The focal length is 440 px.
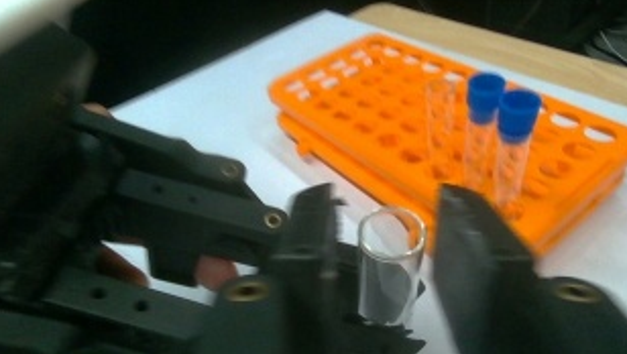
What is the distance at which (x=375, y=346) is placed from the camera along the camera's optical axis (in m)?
0.106

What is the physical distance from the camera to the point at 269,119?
1.377 feet

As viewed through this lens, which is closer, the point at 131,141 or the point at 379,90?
the point at 131,141

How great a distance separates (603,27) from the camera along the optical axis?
1659 mm

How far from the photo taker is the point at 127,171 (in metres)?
0.138

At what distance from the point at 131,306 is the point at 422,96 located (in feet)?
0.876

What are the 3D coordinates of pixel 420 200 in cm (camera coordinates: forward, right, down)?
(25.6, 6.3, 1.4)

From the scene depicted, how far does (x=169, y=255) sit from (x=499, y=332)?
113 mm

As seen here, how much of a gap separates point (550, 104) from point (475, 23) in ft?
4.425

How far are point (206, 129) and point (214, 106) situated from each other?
0.040 metres

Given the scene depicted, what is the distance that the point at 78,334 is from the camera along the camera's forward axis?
82 mm

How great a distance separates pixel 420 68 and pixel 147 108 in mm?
287

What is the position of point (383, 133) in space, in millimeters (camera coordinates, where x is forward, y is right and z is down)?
(289, 46, -28)

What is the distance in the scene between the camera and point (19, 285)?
0.096 metres

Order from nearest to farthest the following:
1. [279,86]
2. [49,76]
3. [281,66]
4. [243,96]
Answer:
[49,76] → [279,86] → [243,96] → [281,66]

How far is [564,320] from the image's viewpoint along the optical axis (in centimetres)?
5.8

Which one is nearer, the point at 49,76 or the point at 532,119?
the point at 49,76

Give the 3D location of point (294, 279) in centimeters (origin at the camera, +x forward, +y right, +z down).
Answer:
(6.8, -0.3, 1.6)

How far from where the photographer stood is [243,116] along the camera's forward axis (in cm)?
43.0

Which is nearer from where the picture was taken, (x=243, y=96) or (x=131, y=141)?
(x=131, y=141)

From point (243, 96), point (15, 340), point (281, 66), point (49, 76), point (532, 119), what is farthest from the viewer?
point (281, 66)

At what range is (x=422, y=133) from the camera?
0.282 meters

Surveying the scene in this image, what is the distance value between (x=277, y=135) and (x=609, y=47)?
170.1 centimetres
